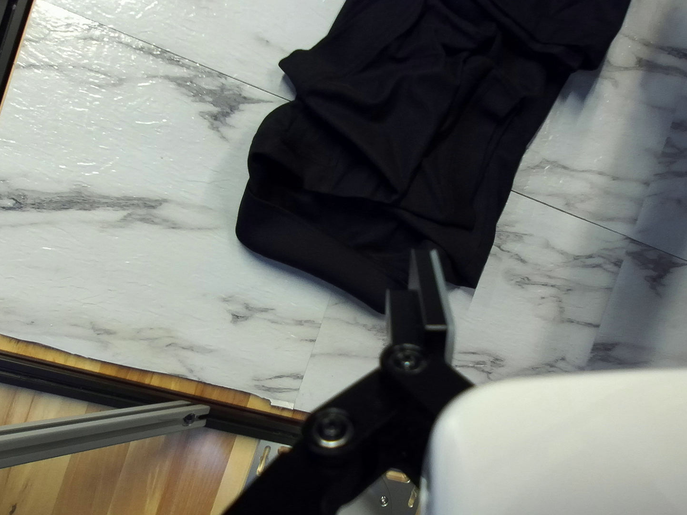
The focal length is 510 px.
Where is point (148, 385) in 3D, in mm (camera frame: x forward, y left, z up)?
(462, 175, -115)

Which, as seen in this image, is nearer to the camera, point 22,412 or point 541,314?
point 22,412

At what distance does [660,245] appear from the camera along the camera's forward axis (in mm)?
563

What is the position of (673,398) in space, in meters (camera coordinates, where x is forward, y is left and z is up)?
(0.071, -0.048, -0.020)

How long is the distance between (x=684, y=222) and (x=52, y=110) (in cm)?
65.3

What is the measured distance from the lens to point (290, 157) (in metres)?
0.434

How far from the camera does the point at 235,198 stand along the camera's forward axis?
0.458 m

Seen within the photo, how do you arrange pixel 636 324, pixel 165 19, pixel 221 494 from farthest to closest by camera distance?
pixel 636 324, pixel 221 494, pixel 165 19

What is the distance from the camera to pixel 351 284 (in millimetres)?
468

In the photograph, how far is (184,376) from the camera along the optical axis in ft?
1.530

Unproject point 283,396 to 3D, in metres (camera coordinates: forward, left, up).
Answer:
(0.488, 0.057, -0.134)

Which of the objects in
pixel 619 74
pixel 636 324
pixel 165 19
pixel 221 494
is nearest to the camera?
pixel 165 19

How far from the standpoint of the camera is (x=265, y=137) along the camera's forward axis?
42.1 centimetres

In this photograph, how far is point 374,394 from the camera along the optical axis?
100 mm

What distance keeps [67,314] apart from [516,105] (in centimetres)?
44.6

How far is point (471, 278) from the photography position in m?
0.497

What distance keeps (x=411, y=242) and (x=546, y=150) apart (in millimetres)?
182

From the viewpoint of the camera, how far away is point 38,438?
0.338 m

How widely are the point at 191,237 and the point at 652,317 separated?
0.517 m

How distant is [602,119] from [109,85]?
1.586 ft

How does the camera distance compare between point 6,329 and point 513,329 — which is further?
point 513,329

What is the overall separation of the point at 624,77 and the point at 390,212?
1.010ft

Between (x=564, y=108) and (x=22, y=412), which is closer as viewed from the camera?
(x=22, y=412)
